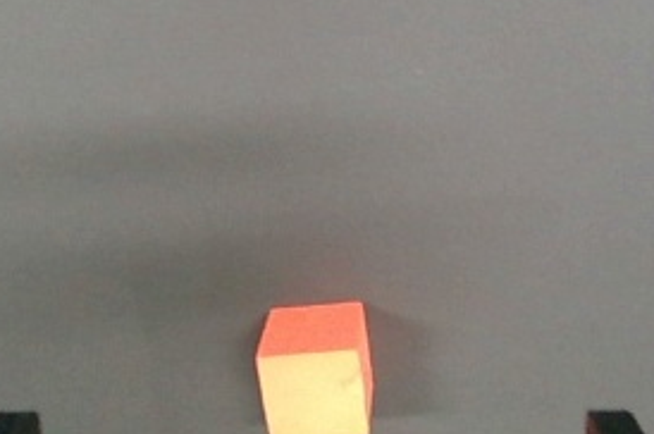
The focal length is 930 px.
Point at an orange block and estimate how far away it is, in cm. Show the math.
Location: (311, 354)
Edges: (259, 378), (371, 370)
Apparent size = √((371 - 259)² + (378 - 370)²) = 112 px
Actual size ≈ 6.6 cm
Depth = focal length · actual size / apparent size = 930 · 6.6 / 112 = 54.8 cm
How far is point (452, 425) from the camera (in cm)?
61.6
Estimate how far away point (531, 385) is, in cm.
60.4
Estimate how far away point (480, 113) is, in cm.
55.7
